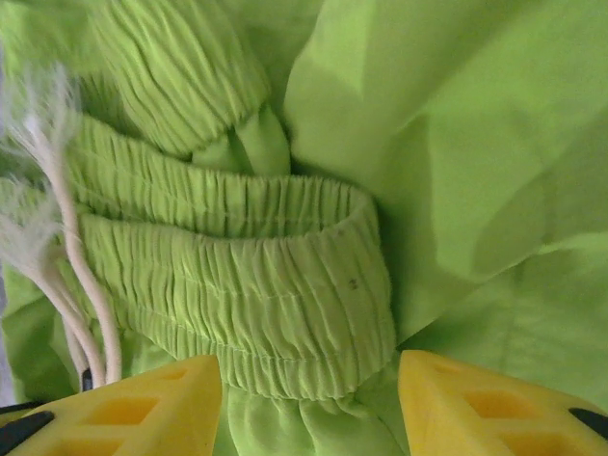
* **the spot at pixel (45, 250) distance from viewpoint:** 14.7 cm
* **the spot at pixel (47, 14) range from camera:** 18.2 cm
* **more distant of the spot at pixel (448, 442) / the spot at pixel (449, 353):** the spot at pixel (449, 353)
